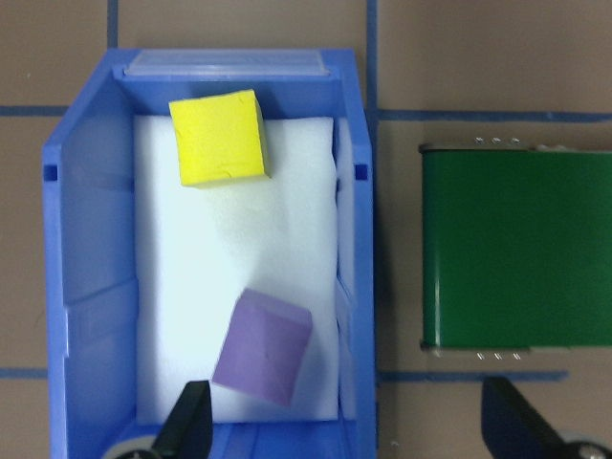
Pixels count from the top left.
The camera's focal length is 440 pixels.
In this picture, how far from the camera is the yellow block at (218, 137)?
Around 31.9 cm
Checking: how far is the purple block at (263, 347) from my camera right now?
Around 32.8 cm
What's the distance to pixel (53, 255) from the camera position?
Around 27.3 cm
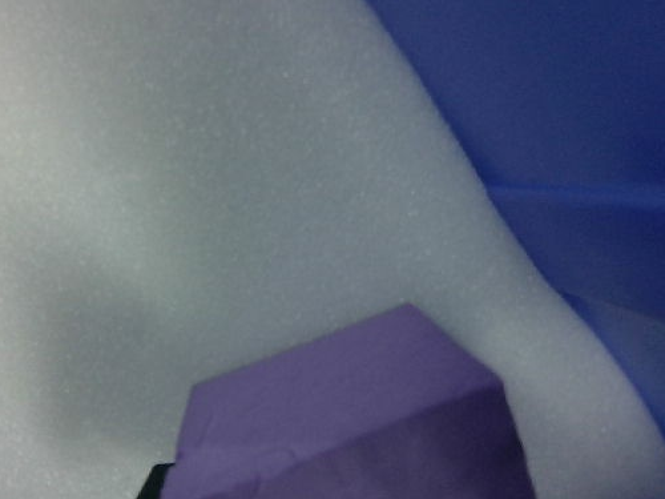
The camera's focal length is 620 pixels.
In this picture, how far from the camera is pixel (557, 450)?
Around 16.8 cm
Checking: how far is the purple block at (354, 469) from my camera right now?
Around 11.3 cm
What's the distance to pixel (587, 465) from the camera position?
Around 16.8 cm
